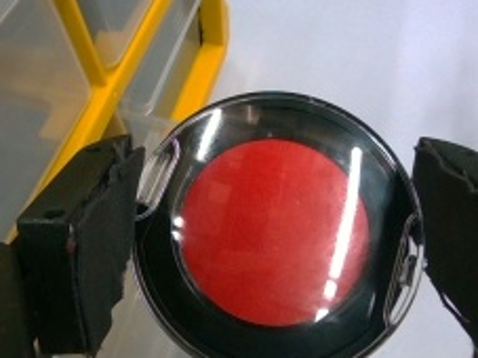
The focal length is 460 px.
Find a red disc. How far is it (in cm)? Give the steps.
Pixel: (270, 222)
Opposite edges: (191, 184), (355, 279)
Apparent size = √((355 − 191)² + (279 − 184)²) = 190 px
Real size ≈ 3.3 cm
Depth = focal length × real size / apparent size = 460 × 3.3 / 190 = 8.0 cm
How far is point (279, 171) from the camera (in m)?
0.09
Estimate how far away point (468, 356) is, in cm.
24.2
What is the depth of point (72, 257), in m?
0.07
